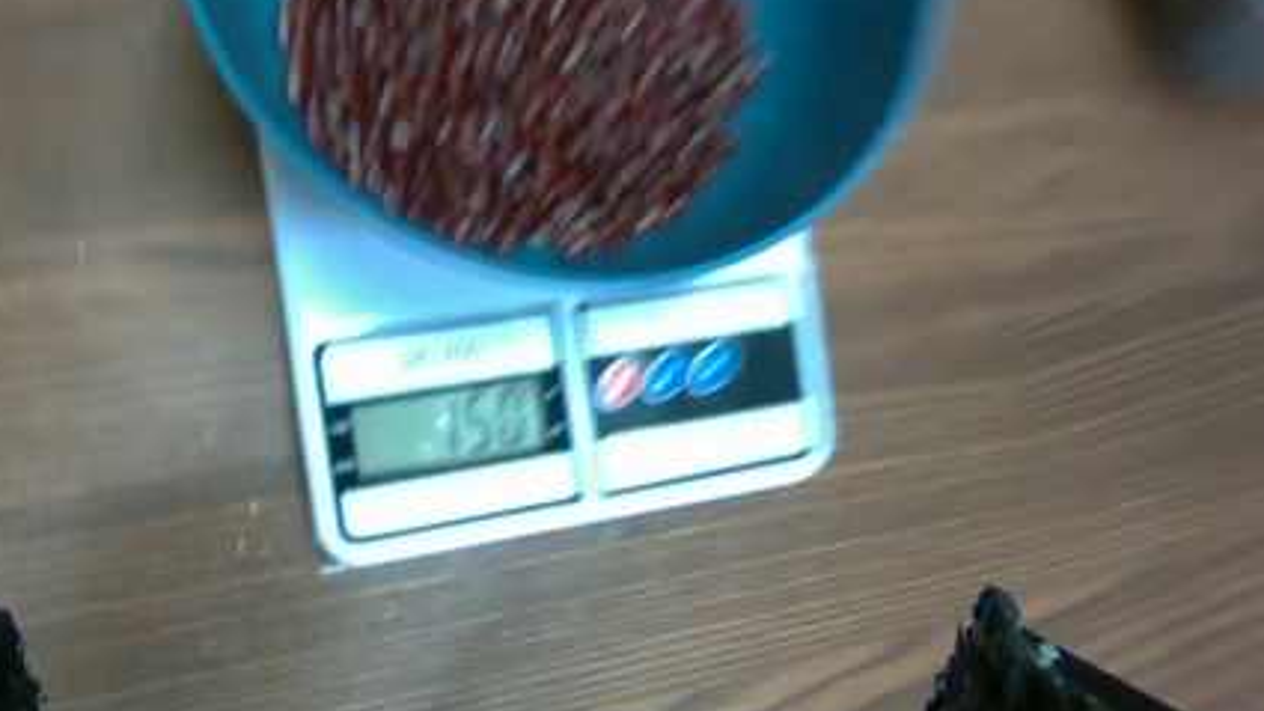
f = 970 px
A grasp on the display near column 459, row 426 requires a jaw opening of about 2.1 cm.
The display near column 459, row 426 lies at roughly 26.9 cm from the camera.
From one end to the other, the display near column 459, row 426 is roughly 5.3 cm.
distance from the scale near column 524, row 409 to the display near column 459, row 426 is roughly 1.9 cm
